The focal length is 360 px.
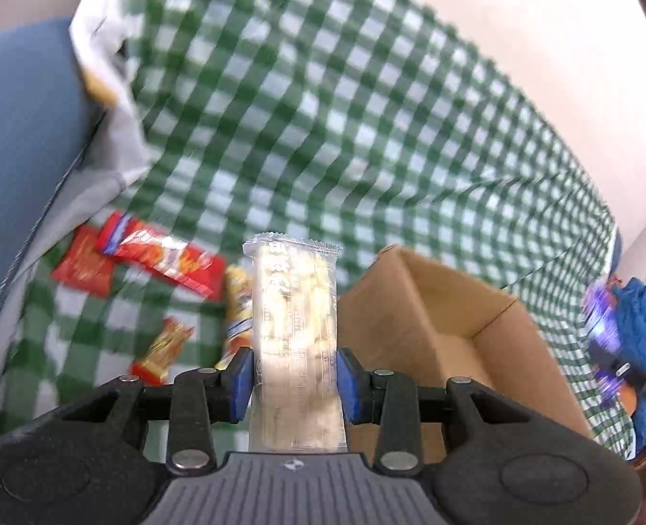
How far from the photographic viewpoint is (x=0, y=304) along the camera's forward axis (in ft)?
0.611

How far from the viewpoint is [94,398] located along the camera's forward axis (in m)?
0.073

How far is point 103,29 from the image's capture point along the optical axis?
0.916ft

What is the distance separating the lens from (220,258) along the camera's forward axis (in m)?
0.393

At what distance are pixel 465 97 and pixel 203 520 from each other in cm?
71.9

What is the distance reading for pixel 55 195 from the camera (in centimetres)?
28.3

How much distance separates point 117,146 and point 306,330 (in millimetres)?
320

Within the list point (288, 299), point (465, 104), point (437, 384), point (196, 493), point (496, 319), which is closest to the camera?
point (196, 493)

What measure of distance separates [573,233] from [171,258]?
3.569 ft

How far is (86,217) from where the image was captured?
294 mm

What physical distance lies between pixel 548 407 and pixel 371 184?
17.81 inches

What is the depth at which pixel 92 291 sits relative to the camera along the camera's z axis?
10.58 inches

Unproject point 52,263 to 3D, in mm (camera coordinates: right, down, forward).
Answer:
(-239, -1, 249)

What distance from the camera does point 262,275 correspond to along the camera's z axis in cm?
14.8

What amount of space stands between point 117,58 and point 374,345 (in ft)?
1.428

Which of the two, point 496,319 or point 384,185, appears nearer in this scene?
point 496,319

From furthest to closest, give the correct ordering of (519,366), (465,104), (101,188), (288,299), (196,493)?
1. (465,104)
2. (519,366)
3. (101,188)
4. (288,299)
5. (196,493)

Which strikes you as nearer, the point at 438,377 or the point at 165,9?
the point at 438,377

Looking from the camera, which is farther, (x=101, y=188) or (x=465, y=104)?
(x=465, y=104)

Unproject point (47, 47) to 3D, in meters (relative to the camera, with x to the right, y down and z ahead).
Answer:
(-0.263, -0.216, 0.219)

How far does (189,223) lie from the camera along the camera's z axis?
0.401 meters

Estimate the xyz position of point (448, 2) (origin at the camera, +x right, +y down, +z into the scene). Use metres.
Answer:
(0.258, -0.512, 0.531)

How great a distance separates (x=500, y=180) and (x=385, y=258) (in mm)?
519
